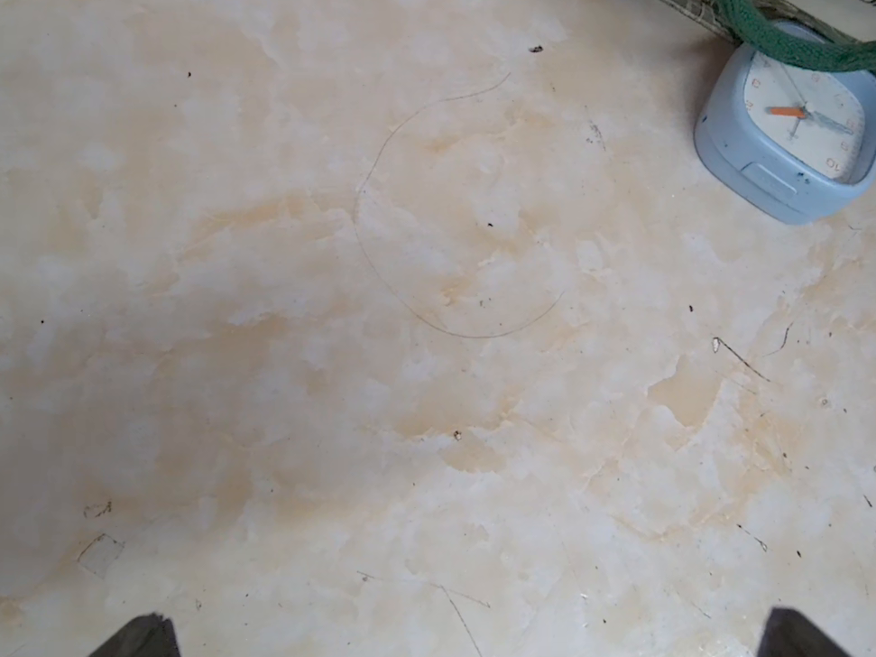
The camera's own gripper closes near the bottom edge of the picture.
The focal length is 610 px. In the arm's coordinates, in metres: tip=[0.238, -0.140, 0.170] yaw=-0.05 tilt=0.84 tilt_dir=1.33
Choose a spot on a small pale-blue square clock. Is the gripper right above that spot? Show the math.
Small pale-blue square clock: pixel (796, 132)
Going straight down, the gripper lands at: (378, 590)
Gap right in the image: about 0.214 m
Gap up in the image: about 0.210 m
Image right, in the arm's axes = (cos(yaw), sin(yaw)) = (cos(-0.05), sin(-0.05)) = (0.999, -0.050)
Image up, in the arm's axes = (-sin(yaw), cos(yaw)) = (0.050, 0.999)
Move = gap right * image right + gap up * image up = 0.214 * (0.999, -0.050) + 0.210 * (0.050, 0.999) = (0.224, 0.199) m
Goal = tip + move = (0.238, -0.140) + (0.224, 0.199) = (0.462, 0.059) m
Distance to move = sqrt(0.224^2 + 0.199^2) = 0.300 m
Lined up (within 0.02 m)? 0.300 >= 0.02, so no
